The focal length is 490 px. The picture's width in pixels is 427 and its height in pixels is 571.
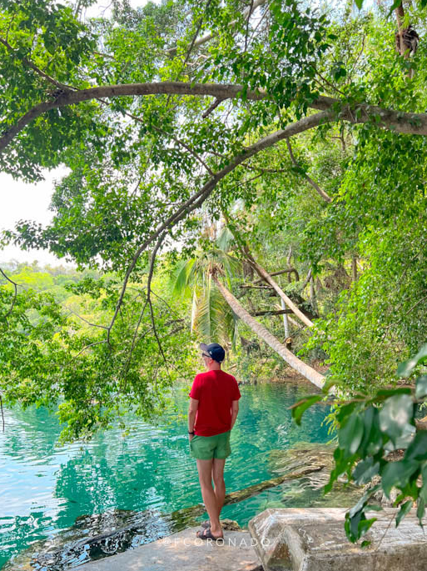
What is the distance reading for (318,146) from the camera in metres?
13.6

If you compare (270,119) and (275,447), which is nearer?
(270,119)

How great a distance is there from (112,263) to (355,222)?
3601mm

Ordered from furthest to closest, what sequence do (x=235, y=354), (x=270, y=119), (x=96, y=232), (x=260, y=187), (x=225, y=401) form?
(x=235, y=354) > (x=260, y=187) > (x=96, y=232) > (x=270, y=119) > (x=225, y=401)

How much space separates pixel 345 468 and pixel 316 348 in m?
20.1

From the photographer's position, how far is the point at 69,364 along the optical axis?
7.60 metres

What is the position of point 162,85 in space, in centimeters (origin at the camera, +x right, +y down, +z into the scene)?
(-53, -210, 518)

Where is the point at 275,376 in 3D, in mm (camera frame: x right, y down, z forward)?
(2888, 4197, 22632)

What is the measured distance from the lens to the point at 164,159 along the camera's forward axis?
6320mm

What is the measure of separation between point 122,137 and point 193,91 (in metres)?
1.44

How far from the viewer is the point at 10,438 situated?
14.6 m

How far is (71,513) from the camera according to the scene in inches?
319

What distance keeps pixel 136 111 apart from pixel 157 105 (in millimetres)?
1647

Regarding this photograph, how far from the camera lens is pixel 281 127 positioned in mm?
5277

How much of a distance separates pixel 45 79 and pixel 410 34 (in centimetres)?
655

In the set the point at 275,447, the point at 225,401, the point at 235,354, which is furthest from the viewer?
the point at 235,354

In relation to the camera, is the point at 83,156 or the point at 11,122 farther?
the point at 83,156

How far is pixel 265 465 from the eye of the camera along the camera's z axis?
10411mm

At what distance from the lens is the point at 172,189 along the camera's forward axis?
7091mm

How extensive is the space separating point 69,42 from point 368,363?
18.3 feet

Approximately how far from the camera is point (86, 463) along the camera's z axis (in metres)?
11.4

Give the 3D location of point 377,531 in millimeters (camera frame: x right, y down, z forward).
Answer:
(1132, 1695, 3362)

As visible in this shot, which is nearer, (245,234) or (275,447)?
(245,234)
